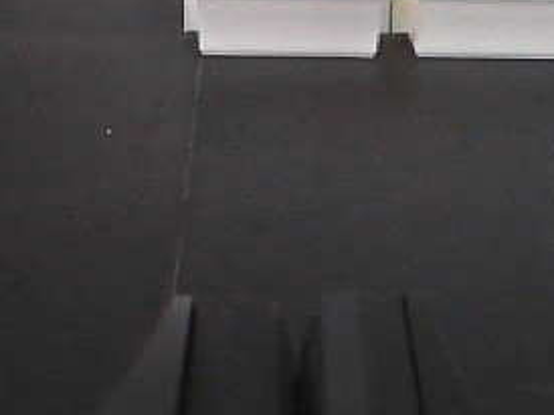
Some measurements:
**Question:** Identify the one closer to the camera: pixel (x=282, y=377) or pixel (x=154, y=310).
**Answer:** Pixel (x=282, y=377).

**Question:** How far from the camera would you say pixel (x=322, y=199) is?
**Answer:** ~524 mm.

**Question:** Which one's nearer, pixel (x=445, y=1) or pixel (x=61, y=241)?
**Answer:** Pixel (x=61, y=241).

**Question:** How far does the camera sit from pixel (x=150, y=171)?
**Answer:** ~549 mm.

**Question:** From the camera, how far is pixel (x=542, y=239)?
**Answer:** ~493 mm.

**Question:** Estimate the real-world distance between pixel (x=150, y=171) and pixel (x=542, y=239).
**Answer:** ~210 mm.

